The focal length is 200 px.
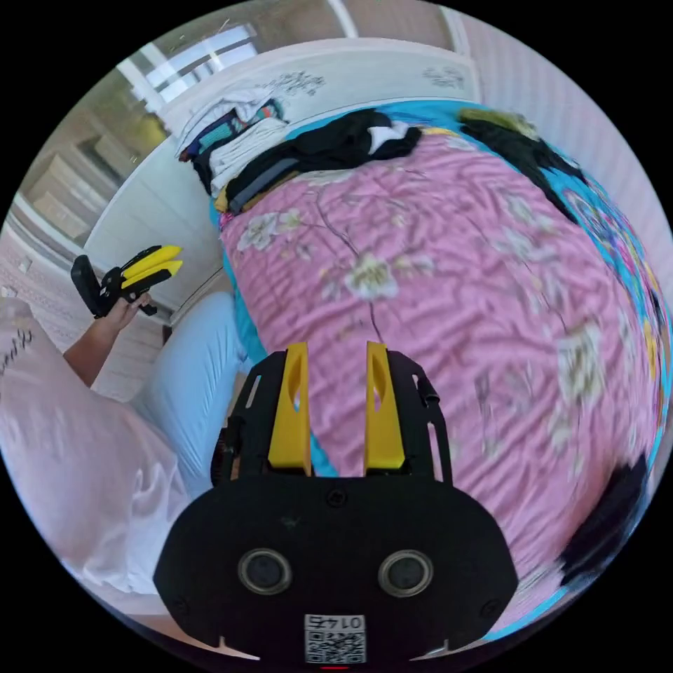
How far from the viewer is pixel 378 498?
0.142 feet

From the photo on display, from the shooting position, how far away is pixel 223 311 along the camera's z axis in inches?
16.07

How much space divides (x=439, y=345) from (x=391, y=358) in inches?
6.83

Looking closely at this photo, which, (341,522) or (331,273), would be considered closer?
(341,522)

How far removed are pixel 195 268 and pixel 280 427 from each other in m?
1.737

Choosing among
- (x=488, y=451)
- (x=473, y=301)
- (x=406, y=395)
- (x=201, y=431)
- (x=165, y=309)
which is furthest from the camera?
(x=165, y=309)

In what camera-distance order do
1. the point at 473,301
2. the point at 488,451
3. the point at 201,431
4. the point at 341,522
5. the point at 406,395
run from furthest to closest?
the point at 201,431 > the point at 473,301 > the point at 488,451 > the point at 406,395 > the point at 341,522

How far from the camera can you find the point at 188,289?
4.584 feet

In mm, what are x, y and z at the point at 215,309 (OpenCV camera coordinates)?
(-271, -79, 404)

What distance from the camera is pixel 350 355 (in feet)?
0.862

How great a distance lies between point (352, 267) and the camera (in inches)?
11.83

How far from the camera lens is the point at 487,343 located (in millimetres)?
229

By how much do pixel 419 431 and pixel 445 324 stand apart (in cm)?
22.2

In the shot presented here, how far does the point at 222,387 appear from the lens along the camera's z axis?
0.364 metres

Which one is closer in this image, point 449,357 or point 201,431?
point 449,357

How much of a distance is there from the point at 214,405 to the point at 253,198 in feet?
1.769

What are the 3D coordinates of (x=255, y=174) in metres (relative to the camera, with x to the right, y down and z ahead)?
(-0.225, -0.487, 0.417)

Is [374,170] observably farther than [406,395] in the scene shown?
Yes

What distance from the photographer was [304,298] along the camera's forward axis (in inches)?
12.03

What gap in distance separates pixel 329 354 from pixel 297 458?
0.213 m

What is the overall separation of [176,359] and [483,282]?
557mm

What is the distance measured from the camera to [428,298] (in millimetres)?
260

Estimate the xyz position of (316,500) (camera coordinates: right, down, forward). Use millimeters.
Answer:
(-5, 42, 43)
